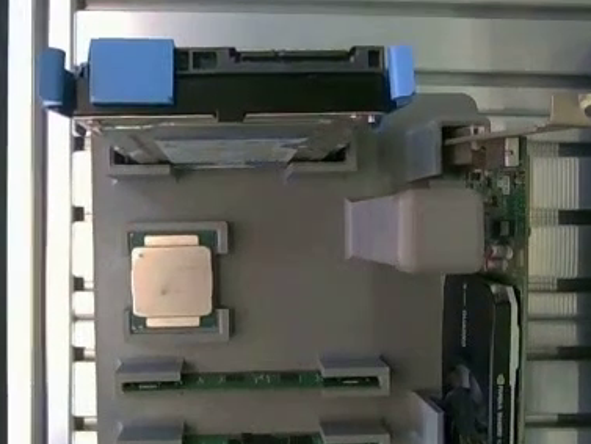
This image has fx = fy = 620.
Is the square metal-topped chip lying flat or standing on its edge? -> It is lying flat with its metal top facing up.
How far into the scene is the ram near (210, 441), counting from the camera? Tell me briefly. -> The distance from the camera to the ram near (210, 441) is 335 mm.
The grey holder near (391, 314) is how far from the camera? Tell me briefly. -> The grey holder near (391, 314) is at a depth of 353 mm.
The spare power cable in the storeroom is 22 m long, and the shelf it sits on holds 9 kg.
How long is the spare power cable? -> 22 m
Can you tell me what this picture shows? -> Computer parts are set out in grey holders on a grey board, seen from above, with metal rails around the edges.
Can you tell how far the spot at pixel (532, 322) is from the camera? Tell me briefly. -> The distance from the camera to the spot at pixel (532, 322) is 371 mm.
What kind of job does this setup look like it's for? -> Handling or sorting computer parts
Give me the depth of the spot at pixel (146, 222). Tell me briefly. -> Seen from the camera, the spot at pixel (146, 222) lies at a depth of 331 mm.
